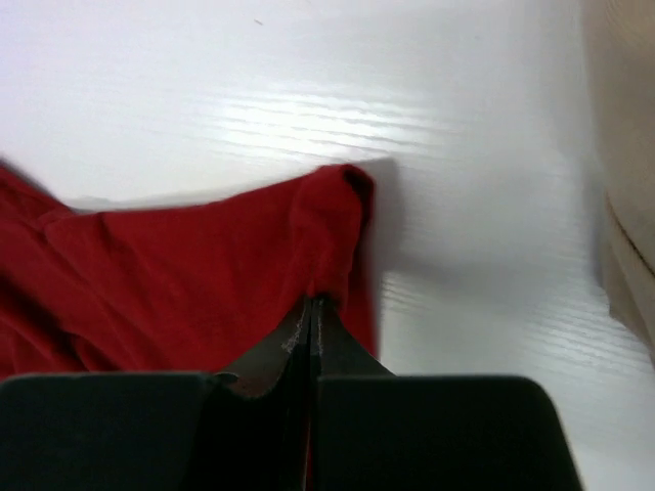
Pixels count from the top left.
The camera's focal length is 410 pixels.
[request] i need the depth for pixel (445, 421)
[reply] I'd say 3.1 centimeters.
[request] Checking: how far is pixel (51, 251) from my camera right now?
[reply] It's about 24.4 centimeters away.
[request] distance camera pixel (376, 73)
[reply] Approximately 14.7 centimeters.
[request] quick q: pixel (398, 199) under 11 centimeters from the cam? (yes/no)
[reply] No
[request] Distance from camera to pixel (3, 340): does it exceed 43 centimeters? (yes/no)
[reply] No
